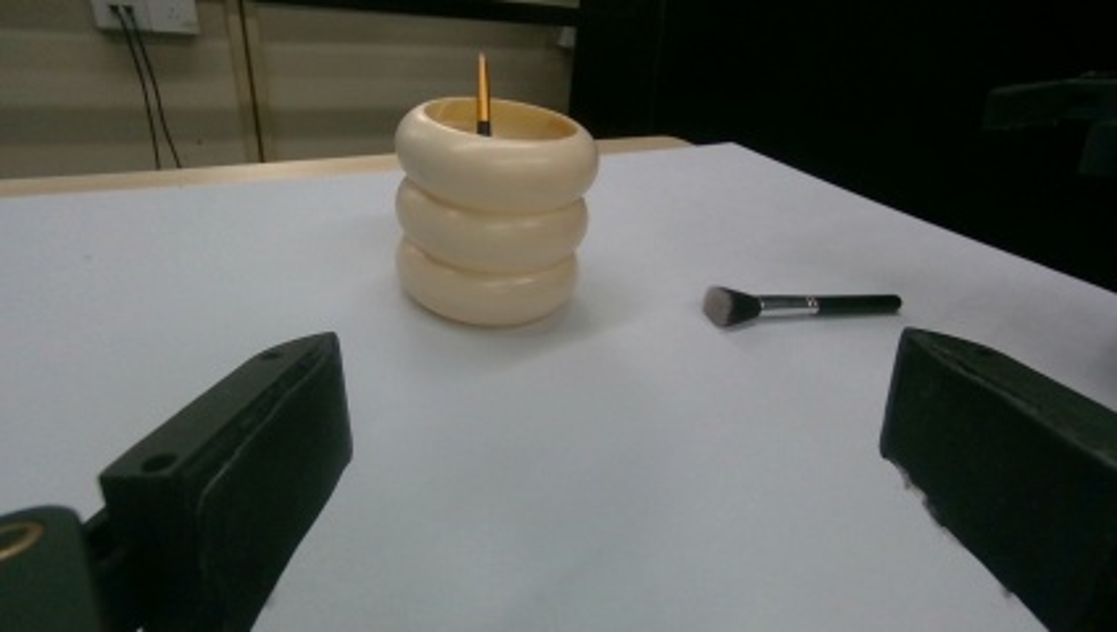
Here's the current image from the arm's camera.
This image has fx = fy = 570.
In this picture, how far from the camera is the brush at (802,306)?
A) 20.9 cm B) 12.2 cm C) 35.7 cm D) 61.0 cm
C

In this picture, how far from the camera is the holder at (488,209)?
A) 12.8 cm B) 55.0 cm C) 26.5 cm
C

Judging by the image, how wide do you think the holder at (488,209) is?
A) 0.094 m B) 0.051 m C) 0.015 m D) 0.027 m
A

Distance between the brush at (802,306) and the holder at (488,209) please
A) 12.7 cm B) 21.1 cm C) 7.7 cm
B

